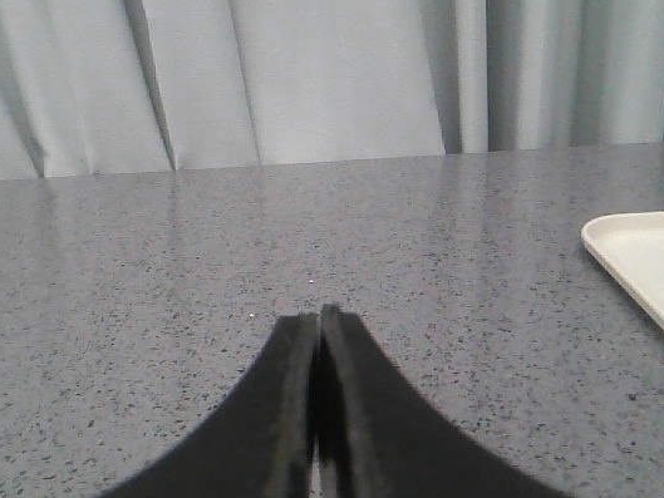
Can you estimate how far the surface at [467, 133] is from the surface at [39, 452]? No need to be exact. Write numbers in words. Nineteen inches.
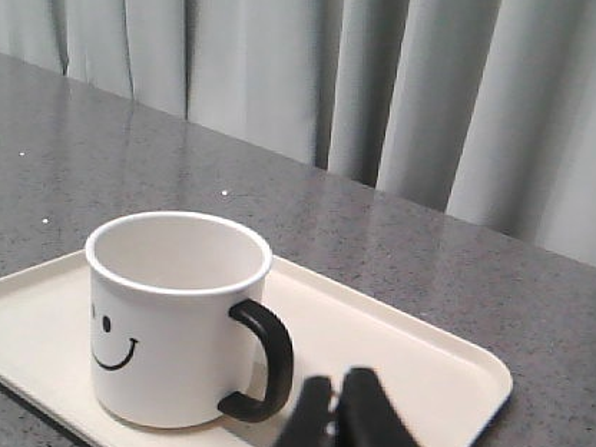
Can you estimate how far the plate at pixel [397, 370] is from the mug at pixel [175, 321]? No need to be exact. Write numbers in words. Seven inches.
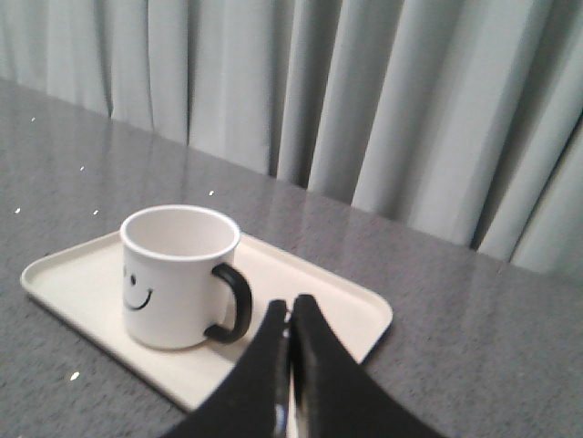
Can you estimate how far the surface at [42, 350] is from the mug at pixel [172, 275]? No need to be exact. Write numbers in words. Five inches.
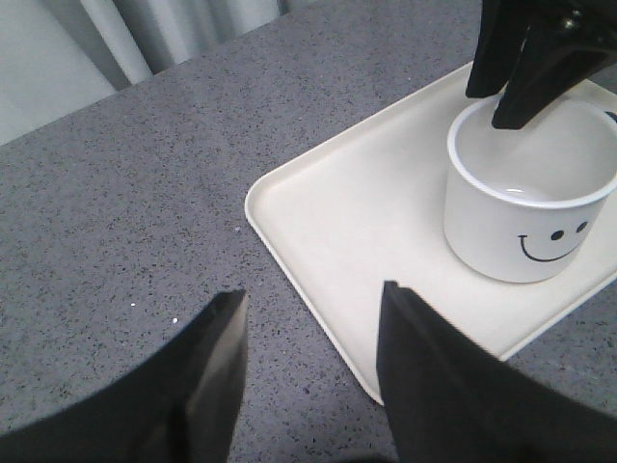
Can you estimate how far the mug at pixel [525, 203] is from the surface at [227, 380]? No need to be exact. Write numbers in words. Eight inches.
